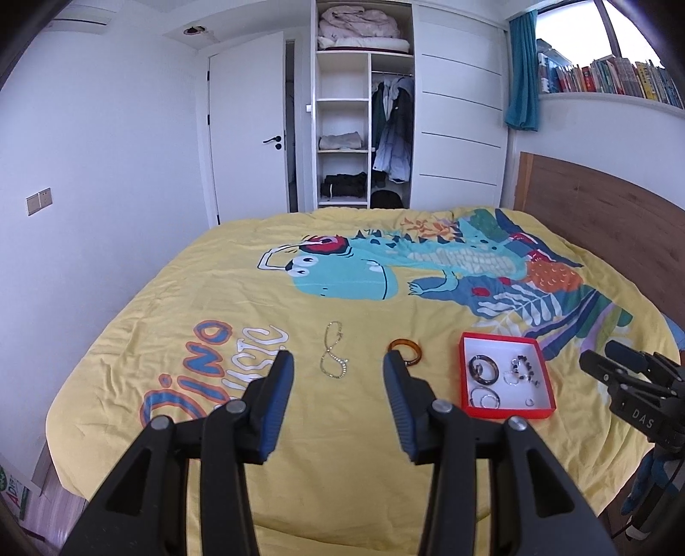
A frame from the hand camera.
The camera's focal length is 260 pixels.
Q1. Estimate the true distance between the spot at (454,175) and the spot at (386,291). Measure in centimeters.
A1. Approximately 134.8 centimeters.

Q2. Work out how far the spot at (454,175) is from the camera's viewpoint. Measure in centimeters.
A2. That's 160.3 centimeters.

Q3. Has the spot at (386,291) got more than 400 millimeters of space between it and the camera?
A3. Yes.

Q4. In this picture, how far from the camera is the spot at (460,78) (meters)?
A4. Close to 1.236 meters.

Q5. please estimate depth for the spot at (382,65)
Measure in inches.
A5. Looks like 56.0 inches.

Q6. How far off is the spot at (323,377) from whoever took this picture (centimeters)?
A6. 50.1 centimeters.

